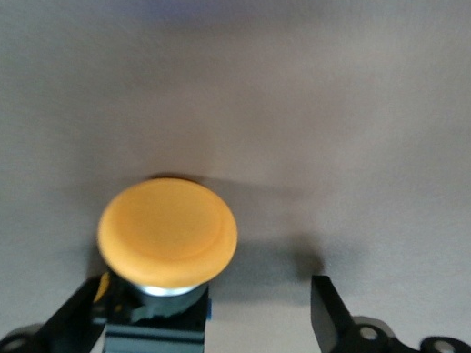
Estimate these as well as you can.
Query: For the TCP to reach the yellow button located at (167, 233), what translation is needed in the TCP frame? Round it. If it isn't there, say N/A.
Result: Left: 1 centimeter; up: 5 centimeters; back: 6 centimeters.
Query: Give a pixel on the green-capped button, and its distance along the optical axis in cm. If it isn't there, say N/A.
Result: N/A
